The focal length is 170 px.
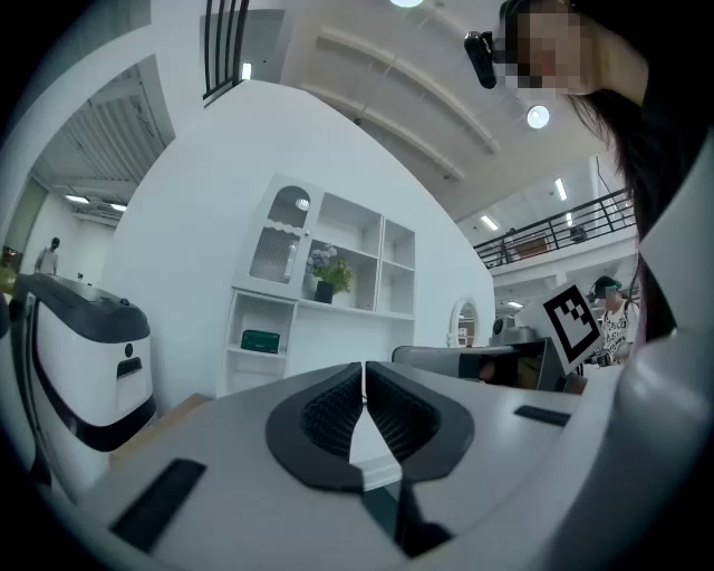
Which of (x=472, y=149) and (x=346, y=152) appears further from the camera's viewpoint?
(x=472, y=149)

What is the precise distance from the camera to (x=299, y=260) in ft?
2.48

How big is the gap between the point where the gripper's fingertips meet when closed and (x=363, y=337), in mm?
1019

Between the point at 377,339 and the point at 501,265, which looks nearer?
the point at 377,339

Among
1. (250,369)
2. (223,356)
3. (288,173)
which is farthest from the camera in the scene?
(288,173)

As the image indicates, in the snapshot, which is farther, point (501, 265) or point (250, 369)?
point (501, 265)

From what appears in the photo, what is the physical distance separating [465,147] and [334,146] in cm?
532.8

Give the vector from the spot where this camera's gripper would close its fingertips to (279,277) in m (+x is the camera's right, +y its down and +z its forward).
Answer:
(-0.357, -0.082, 0.597)

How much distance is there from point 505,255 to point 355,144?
4452 mm

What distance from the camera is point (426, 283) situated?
145.2cm

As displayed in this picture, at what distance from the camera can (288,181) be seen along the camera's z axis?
0.80m

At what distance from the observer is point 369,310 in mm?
913

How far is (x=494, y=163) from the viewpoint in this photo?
3782 millimetres

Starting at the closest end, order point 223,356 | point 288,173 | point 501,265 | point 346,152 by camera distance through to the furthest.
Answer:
1. point 223,356
2. point 288,173
3. point 346,152
4. point 501,265

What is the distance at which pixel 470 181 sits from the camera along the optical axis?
4.54 metres

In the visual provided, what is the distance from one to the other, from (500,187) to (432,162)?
7.459 ft

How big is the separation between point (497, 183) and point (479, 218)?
1362mm

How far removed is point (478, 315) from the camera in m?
1.65

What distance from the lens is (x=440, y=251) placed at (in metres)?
1.65

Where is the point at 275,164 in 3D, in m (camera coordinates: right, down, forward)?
(-0.622, -0.892, 1.032)

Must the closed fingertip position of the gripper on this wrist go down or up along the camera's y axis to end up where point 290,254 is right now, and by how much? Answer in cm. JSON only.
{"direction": "up", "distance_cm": 18.7}

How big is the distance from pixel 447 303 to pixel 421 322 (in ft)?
1.42

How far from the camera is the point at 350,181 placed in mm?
1304

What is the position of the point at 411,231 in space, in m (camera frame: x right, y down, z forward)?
(0.379, -0.375, 1.152)

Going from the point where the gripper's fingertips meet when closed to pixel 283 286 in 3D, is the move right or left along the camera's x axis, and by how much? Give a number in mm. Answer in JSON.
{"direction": "left", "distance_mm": 334}

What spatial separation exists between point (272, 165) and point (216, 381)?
138.4cm

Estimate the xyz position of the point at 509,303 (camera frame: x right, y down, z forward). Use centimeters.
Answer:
(566.2, 76.5, 506.4)
